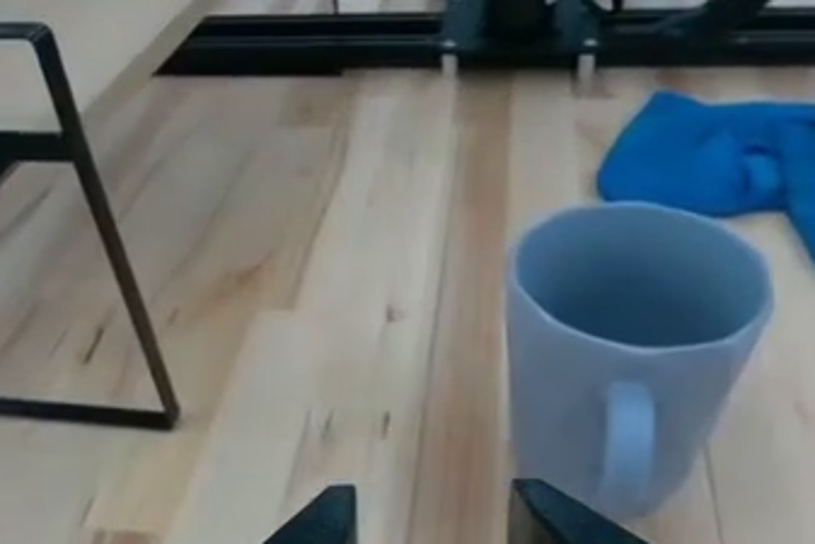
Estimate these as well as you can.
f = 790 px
Query: If the light blue mug were pushed directly away from the centre of the photo, which way would it move in the image, right or left?
Result: right
Query: From the camera's own point of view, is the handle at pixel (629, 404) toward its right or left?
Result: right
Query: Viewed in portrait after an anticlockwise quarter-turn, does the light blue mug lie toward the bottom or top?
Result: top
